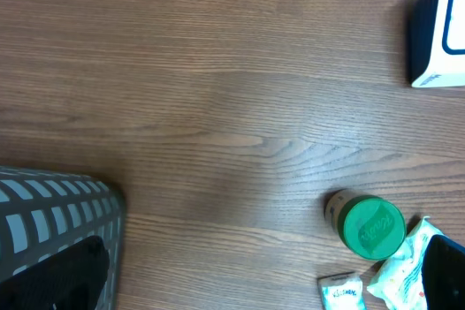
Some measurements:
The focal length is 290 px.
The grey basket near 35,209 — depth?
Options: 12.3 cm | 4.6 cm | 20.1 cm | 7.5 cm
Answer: 20.1 cm
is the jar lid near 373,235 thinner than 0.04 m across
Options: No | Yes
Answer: No
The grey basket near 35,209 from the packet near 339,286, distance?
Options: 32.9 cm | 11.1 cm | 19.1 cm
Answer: 32.9 cm
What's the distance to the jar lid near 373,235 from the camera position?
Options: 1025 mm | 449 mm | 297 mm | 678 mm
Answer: 297 mm
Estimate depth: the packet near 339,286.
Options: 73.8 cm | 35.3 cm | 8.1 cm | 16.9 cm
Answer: 35.3 cm
